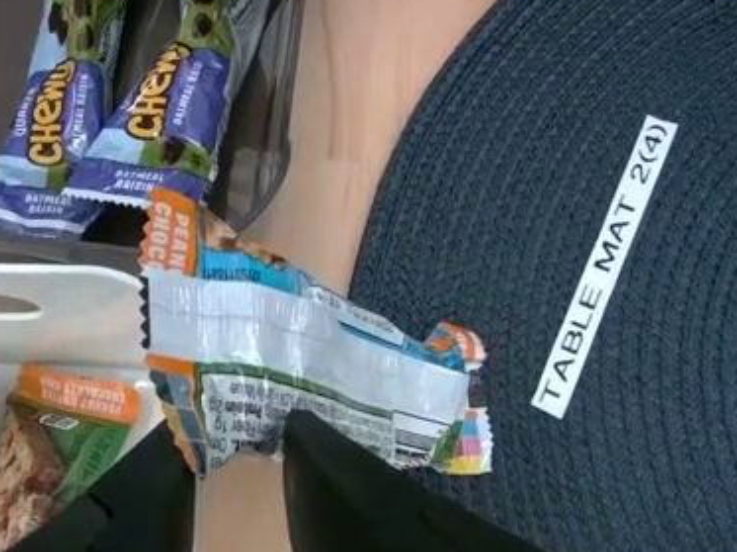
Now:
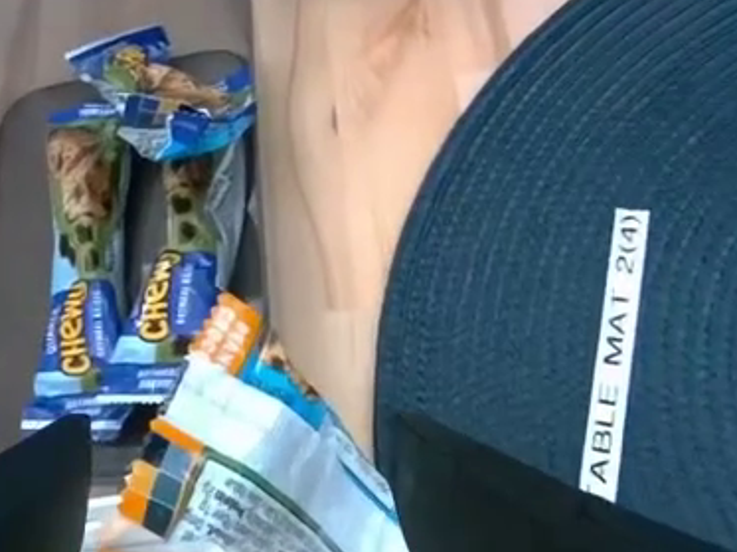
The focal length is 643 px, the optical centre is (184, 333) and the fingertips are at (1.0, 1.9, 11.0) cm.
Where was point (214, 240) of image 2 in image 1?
[229, 45]
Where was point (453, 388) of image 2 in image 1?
[439, 263]
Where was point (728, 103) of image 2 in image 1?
out of view
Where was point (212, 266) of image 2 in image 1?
[223, 70]
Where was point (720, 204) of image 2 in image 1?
out of view
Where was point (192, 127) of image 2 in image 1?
out of view
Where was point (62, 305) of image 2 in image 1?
[41, 85]
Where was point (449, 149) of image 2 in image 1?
[494, 16]
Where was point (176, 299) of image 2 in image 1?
[177, 97]
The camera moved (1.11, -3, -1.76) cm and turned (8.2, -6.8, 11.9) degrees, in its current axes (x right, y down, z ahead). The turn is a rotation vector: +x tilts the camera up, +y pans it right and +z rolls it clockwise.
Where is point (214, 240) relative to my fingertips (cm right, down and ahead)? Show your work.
Match in image 1: (229, 45)
Lens distortion: small
With the camera's turn undone = (229, 45) rotated by (-8.2, 6.8, -11.9) degrees = (253, 136)
Shift in y = 136 - 240 = -104 px
Pixels from centre = 136 - 333 = -197 px
Depth = (focal length · move down - pixels from centre · move ahead) / shift = (643 · (-3) - (-197) · (-1.76)) / (-104) = (-1929 - 346.72) / (-104) = -2275.72 / (-104) = 21.9 cm
Right of the camera = (x - centre x) · depth / focal length = (214 - 184) · 21.9 / 643 = 1.0 cm
Down from the camera = (y - centre y) · depth / focal length = (240 - 333) · 21.9 / 643 = -3.2 cm
Offset = (right, down, depth) - fingertips = (1.0, -3.2, 21.9) - (1.0, 1.9, 11.0) = (0.0, -5.1, 10.9) cm
Between the fingers? no
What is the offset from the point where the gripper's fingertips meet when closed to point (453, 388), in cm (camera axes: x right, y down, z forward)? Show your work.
Match in image 1: (439, 263)
Lens distortion: small
With the camera's turn undone = (439, 263) rotated by (-8.2, 6.8, -11.9) degrees = (516, 292)
Shift in y = 292 - 388 = -96 px
Pixels from centre = 292 - 333 = -41 px
Depth = (focal length · move down - pixels from centre · move ahead) / shift = (643 · (-3) - (-41) · (-1.76)) / (-96) = (-1929 - 72.16) / (-96) = -2001.16 / (-96) = 20.8 cm
Right of the camera = (x - centre x) · depth / focal length = (453 - 184) · 20.8 / 643 = 8.7 cm
Down from the camera = (y - centre y) · depth / focal length = (388 - 333) · 20.8 / 643 = 1.8 cm
Offset = (right, down, depth) - fingertips = (8.7, 1.8, 20.8) - (1.0, 1.9, 11.0) = (7.7, -0.1, 9.8) cm
Between the fingers? no
